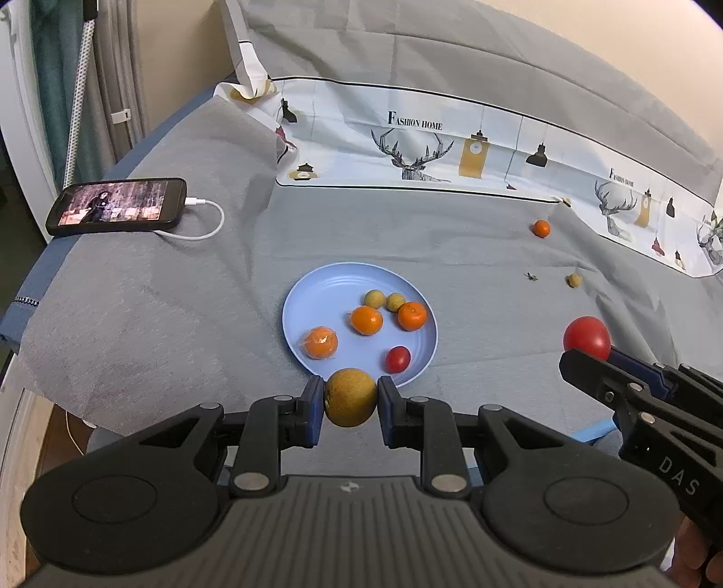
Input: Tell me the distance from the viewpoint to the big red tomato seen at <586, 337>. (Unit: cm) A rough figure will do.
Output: 15 cm
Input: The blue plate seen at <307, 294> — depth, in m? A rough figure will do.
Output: 0.45 m
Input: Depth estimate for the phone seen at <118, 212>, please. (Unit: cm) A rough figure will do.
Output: 27 cm
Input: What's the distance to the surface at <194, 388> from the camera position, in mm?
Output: 264 mm
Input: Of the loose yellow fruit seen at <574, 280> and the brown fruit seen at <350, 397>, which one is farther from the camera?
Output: the loose yellow fruit
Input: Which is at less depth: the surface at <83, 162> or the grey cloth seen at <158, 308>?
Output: the grey cloth seen at <158, 308>
